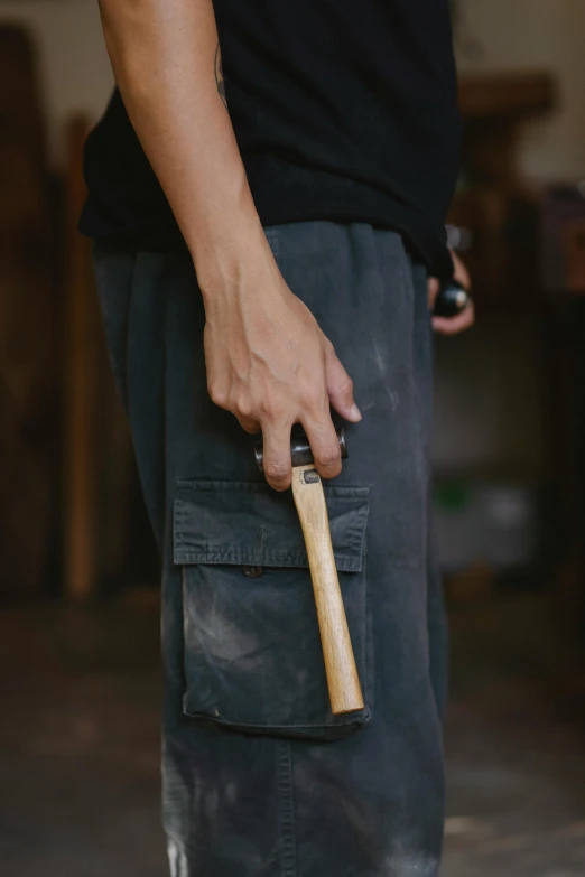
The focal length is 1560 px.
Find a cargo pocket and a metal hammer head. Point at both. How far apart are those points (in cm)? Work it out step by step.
Cargo pocket: at (266, 608), depth ~ 117.4 cm
Metal hammer head: at (299, 449), depth ~ 115.3 cm
Offset in the image plane ~ 12.3 cm
Depth offset = 117.4 - 115.3 = 2.1 cm
Distance = sqrt(offset in the image plane**2 + depth offset**2) = sqrt(12.3**2 + 2.1**2) = 12.5 cm
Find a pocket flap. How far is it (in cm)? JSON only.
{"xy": [261, 525], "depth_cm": 117.2}
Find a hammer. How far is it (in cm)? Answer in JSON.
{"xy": [324, 575], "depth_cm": 113.7}
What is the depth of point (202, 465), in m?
1.196
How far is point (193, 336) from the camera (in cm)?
122.4
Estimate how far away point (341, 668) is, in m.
1.126
